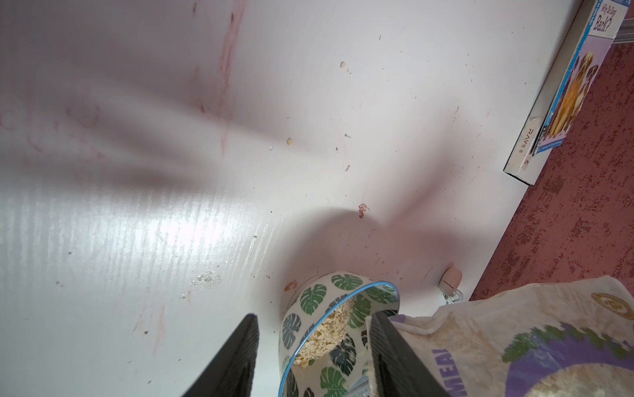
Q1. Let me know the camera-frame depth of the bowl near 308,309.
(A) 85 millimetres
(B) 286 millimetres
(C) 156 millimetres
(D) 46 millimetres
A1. C

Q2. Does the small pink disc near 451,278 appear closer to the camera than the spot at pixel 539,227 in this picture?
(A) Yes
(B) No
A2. A

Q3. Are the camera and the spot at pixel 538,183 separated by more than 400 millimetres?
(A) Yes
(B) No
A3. A

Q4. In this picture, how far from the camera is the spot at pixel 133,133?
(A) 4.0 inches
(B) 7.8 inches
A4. A

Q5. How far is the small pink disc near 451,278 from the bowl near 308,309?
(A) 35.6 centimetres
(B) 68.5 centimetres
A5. A

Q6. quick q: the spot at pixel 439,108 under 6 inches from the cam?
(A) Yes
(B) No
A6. B

